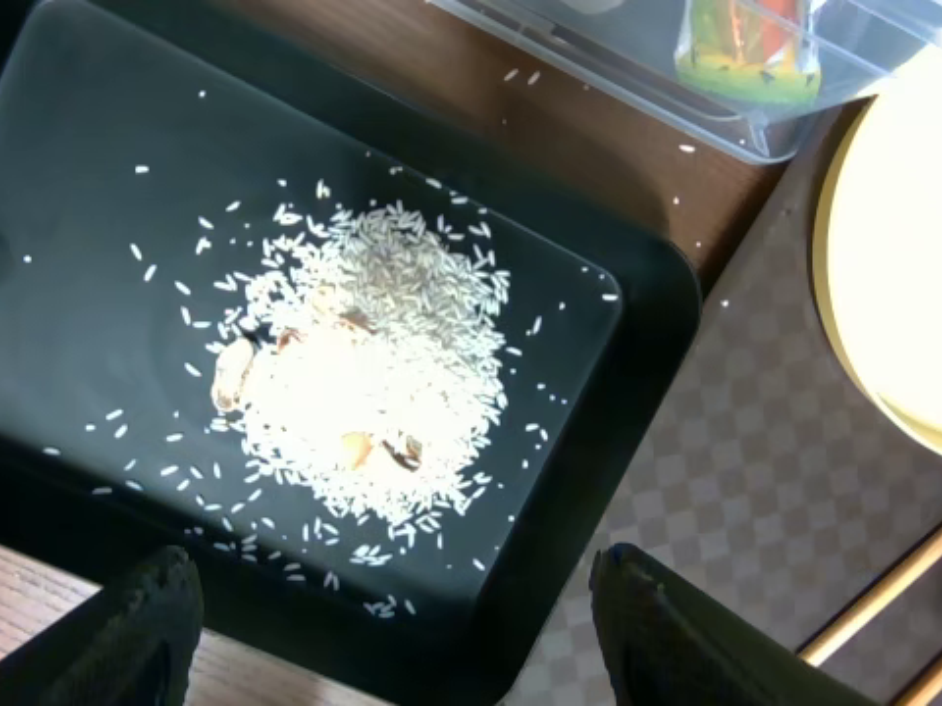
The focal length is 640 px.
Compute the left/right, up/down and forward/back components of the move to the yellow plate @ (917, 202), in the hand frame. Tell me briefly.

Shift 0.22 meters right, 0.01 meters up and 0.19 meters forward.

